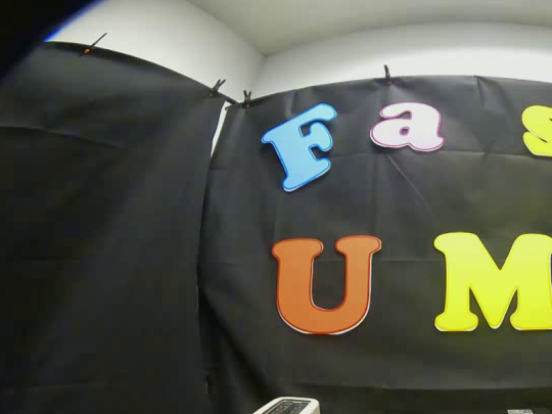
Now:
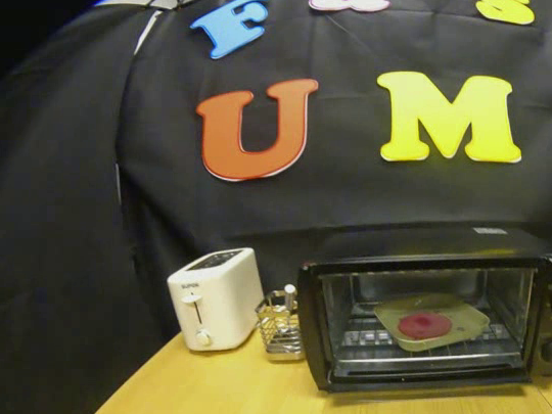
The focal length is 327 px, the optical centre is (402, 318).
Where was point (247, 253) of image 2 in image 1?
[314, 405]
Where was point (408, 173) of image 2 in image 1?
[459, 342]
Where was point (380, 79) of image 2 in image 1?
[437, 241]
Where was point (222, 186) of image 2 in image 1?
[294, 335]
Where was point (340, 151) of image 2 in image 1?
[400, 317]
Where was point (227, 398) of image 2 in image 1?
out of view
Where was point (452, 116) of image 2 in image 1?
[500, 282]
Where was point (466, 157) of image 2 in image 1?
[511, 327]
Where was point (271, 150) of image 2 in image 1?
[339, 309]
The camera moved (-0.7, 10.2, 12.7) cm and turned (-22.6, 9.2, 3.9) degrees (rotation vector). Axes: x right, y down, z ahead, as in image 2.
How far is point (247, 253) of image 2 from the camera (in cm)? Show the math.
In image 1: (314, 405)
Lens distortion: too large to triangulate
Estimated depth ≈ 57.0 cm
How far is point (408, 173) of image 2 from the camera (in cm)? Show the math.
In image 1: (459, 342)
Lens distortion: too large to triangulate
Estimated depth ≈ 65.5 cm
